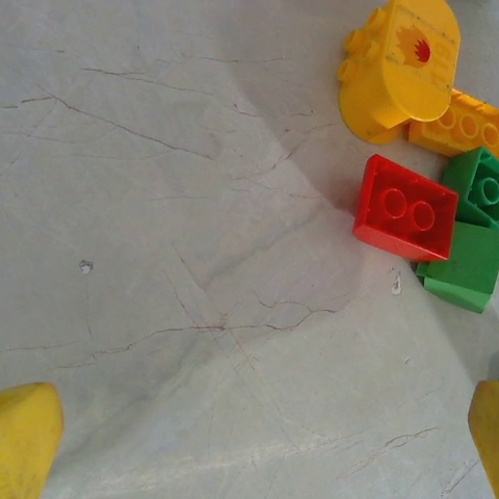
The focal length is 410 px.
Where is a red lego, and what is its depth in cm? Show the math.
Location: (406, 212)
Opposite edges: (392, 252), (420, 175)
Span in the image = sqrt((420 - 392)^2 + (252 - 175)^2) = 82 px
Physical span ≈ 3.5 cm
Distance from the camera = focal length * physical span / span in the image = 410 * 3.5 / 82 = 17.5 cm
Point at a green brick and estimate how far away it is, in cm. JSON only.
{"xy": [476, 174], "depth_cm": 20.3}
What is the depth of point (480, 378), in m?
0.211
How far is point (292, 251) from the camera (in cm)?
17.4
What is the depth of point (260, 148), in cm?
17.2
